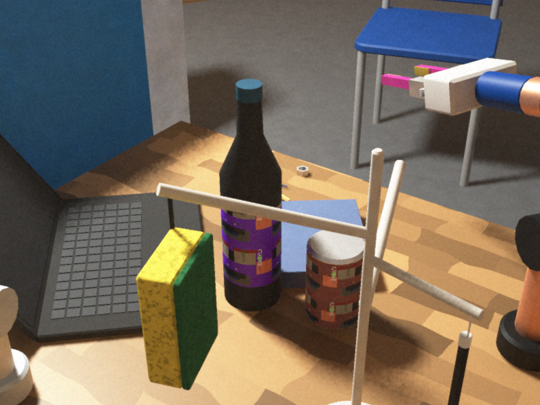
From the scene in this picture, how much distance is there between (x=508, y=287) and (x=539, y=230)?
23.5 centimetres

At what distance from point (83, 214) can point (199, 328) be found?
23.67 inches

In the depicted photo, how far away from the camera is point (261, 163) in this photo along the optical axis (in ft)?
2.809

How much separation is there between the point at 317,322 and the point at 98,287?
294 mm

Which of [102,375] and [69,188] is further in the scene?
[69,188]

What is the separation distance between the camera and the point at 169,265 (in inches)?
21.31

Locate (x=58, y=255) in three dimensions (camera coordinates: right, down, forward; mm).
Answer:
(-300, 75, 1041)

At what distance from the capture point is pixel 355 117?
2.484 metres

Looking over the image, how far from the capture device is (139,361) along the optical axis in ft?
2.884

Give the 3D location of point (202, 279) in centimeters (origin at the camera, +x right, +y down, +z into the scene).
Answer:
(-5.2, 5.9, 56.9)

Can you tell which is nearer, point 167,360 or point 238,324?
point 167,360

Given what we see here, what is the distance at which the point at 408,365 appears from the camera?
0.874m

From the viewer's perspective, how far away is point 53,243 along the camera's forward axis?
106.5 cm

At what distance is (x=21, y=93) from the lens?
1212mm

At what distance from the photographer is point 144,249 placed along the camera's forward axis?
3.455 ft

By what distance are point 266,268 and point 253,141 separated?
0.562 feet

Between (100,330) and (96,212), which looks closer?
(100,330)
